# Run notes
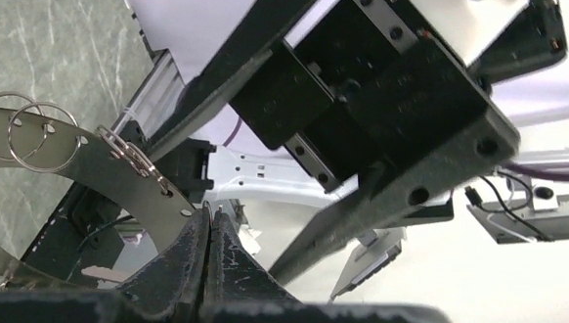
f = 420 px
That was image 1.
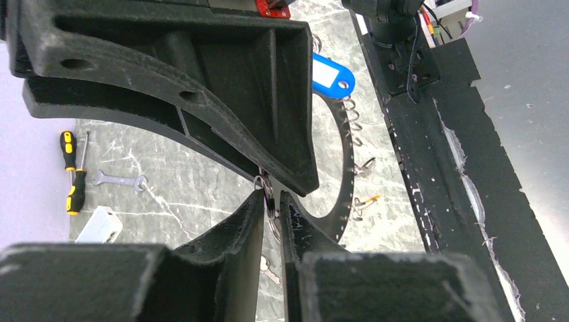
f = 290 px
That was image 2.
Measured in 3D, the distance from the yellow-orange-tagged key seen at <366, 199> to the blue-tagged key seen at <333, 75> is twenty-eight centimetres.
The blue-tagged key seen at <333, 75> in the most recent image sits fifteen centimetres from the camera.
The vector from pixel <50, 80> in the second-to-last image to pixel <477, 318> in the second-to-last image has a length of one hundred thirty-two centimetres.
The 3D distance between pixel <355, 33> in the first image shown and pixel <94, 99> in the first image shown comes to forty-five centimetres.
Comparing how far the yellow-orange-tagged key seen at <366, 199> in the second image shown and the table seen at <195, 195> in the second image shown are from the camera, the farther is the table.
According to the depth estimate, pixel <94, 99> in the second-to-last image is fifty-four centimetres from the camera.
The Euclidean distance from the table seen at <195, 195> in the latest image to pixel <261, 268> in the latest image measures eighteen centimetres.
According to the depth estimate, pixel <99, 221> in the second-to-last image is fifty-two centimetres from the camera.
